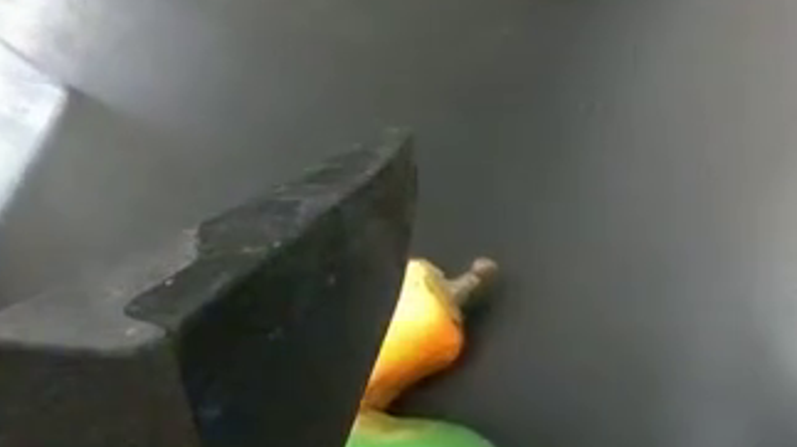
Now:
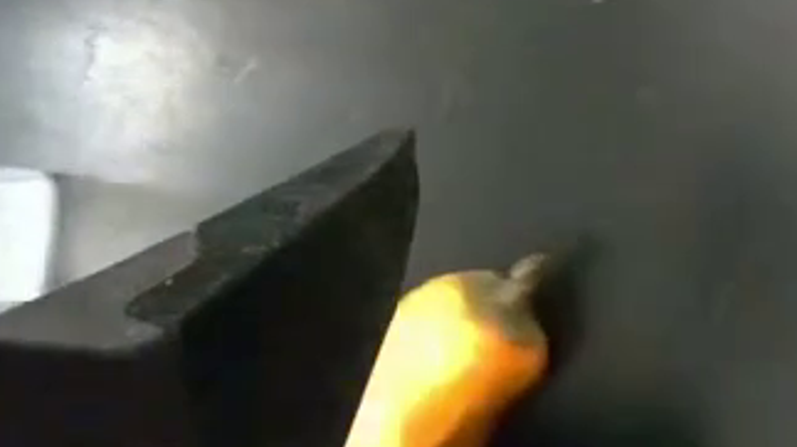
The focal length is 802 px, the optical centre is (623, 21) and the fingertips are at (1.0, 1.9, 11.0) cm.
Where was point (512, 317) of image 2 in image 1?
[451, 304]
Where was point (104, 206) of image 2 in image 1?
[99, 126]
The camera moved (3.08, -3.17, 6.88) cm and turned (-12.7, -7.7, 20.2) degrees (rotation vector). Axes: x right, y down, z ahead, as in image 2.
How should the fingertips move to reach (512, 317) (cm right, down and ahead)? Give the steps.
Same point in image 1: (451, 304)
Lens distortion: small
Corrected for the turn = (451, 304) rotated by (12.7, 7.7, -20.2) degrees = (636, 137)
Parallax in y = 137 - 317 = -180 px
Pixels from centre = 137 - 21 = 116 px
Depth = (focal length * move down - pixels from centre * move ahead) / parallax = (802 * (-3.17) - 116 * 6.88) / (-180) = (-2542.34 - 798.08) / (-180) = -3340.42 / (-180) = 18.6 cm
Right of the camera = (x - centre x) * depth / focal length = (512 - 623) * 18.6 / 802 = -2.6 cm
Down from the camera = (y - centre y) * depth / focal length = (317 - 21) * 18.6 / 802 = 6.9 cm
Offset = (right, down, depth) - fingertips = (-2.6, 6.9, 18.6) - (1.0, 1.9, 11.0) = (-3.6, 5.0, 7.6) cm
Would closing now pinch that exact spot? no
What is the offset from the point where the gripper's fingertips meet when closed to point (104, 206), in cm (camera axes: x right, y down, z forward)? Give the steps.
Same point in image 1: (99, 126)
Lens distortion: small
Corrected for the turn = (99, 126) rotated by (12.7, 7.7, -20.2) degrees = (282, 90)
Parallax in x = 282 - 104 = 178 px
Pixels from centre = 282 - 623 = -341 px
Depth = (focal length * move right - pixels from centre * move ahead) / parallax = (802 * 3.08 - (-341) * 6.88) / 178 = (2470.16 - (-2346.08)) / 178 = 4816.24 / 178 = 27.1 cm
Right of the camera ≈ -17.8 cm
Down from the camera ≈ 6.3 cm
Offset = (right, down, depth) - fingertips = (-17.8, 6.3, 27.1) - (1.0, 1.9, 11.0) = (-18.8, 4.4, 16.1) cm
Would closing now pinch that exact spot? no
